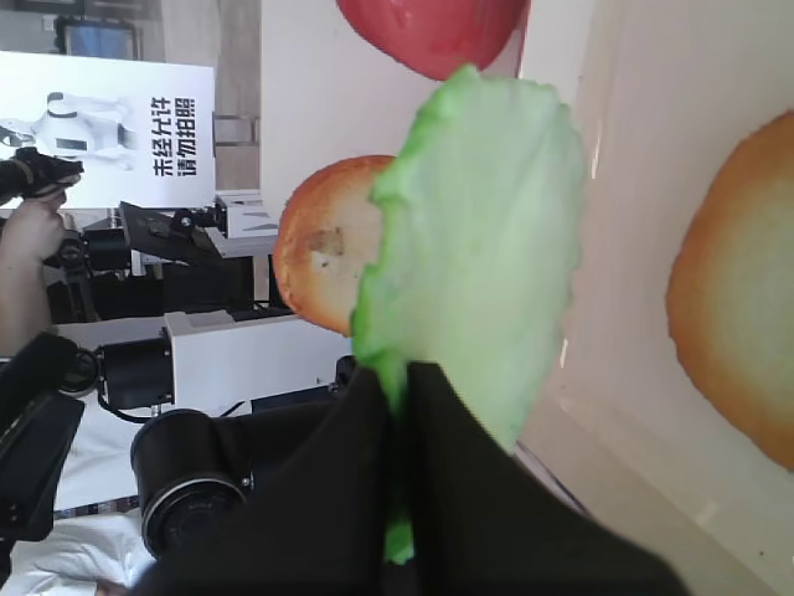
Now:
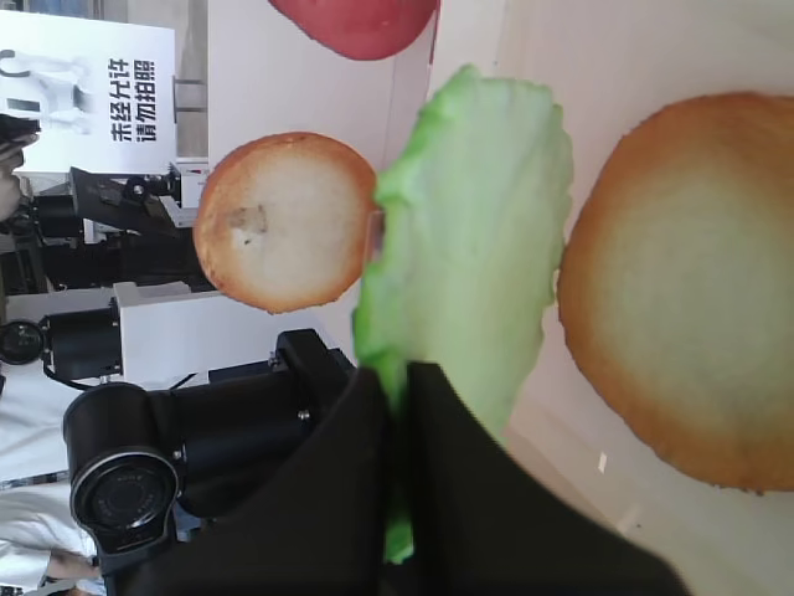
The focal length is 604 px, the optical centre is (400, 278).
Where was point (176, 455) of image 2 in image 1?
[245, 481]
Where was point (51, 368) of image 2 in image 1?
[105, 397]
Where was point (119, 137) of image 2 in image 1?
[161, 172]
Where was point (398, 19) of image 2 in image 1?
[480, 39]
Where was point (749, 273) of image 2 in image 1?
out of view
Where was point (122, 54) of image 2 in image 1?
[163, 92]
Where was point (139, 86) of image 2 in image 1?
[180, 122]
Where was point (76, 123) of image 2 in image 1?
[120, 160]
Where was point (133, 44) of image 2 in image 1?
[173, 82]
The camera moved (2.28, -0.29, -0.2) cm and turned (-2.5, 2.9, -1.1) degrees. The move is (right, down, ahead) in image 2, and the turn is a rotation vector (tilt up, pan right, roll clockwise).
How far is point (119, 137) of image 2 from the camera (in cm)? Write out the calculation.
Match in image 1: (161, 172)
Lens distortion: small
Without the rotation = (161, 172) rotated by (2.5, -2.9, 1.1) degrees = (125, 137)
Disparity in x = 125 - 119 = 6 px, too small to triangulate
Depth ≈ 263.6 cm
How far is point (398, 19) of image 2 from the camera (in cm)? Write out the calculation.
Match in image 1: (480, 39)
Lens distortion: small
Without the rotation = (480, 39) rotated by (2.5, -2.9, 1.1) degrees = (455, 11)
Disparity in x = 455 - 398 = 57 px
Pixels from centre = 455 - 400 = 55 px
Depth = (focal length × move right - pixels from centre × move ahead) / disparity = (604 × 2.28 - 55 × (-0.2)) / 57 = (1377.12 - (-11)) / 57 = 1388.12 / 57 = 24.4 cm
